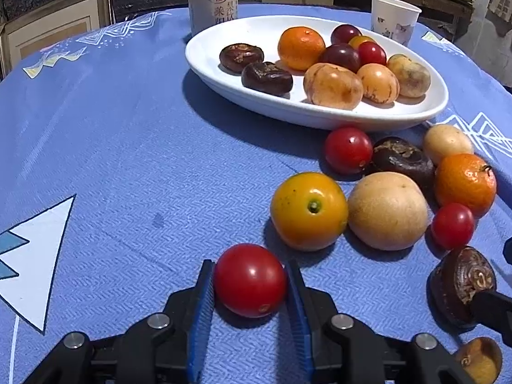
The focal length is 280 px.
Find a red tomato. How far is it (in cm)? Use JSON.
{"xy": [251, 281], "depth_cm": 10.1}
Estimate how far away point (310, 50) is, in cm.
22.6
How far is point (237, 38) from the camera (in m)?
0.287
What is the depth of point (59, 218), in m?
0.151
